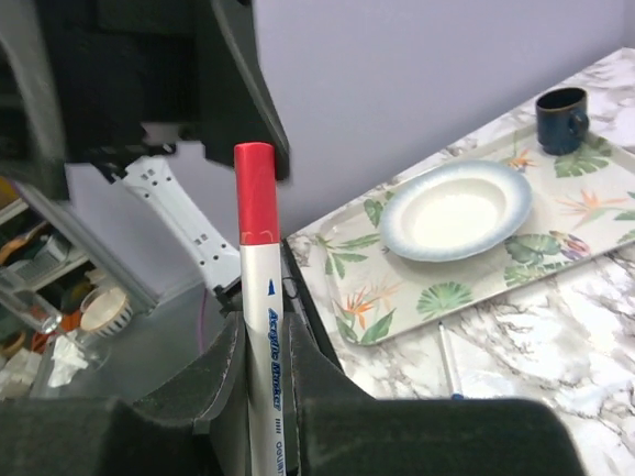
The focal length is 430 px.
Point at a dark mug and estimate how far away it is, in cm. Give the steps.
Pixel: (560, 109)
Edge pixels: (560, 89), (565, 153)
Size in the image = sqrt((565 - 560)**2 + (153 - 89)**2) = 64 px
Real size ~ 9.2 cm
Depth = focal length * real size / size in the image = 430 * 9.2 / 64 = 61.8 cm
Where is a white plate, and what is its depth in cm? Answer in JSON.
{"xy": [455, 211], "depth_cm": 64.4}
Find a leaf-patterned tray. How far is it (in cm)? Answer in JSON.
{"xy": [385, 294], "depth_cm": 61.9}
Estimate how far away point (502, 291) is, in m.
0.517
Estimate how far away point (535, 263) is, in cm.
53.6
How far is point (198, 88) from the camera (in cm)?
19.2
